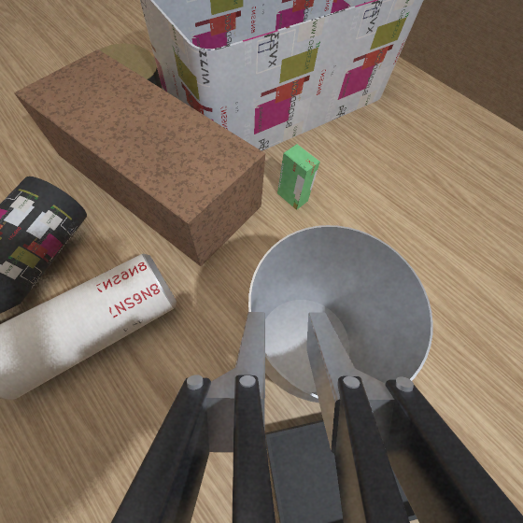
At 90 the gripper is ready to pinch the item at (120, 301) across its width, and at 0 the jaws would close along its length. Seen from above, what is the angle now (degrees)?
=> 34 degrees
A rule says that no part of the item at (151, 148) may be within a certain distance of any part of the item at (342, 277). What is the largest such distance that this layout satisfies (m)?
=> 0.071 m
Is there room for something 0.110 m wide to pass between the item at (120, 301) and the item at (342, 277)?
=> Nope
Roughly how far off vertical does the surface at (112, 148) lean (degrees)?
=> 90 degrees
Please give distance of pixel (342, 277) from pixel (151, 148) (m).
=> 0.190 m
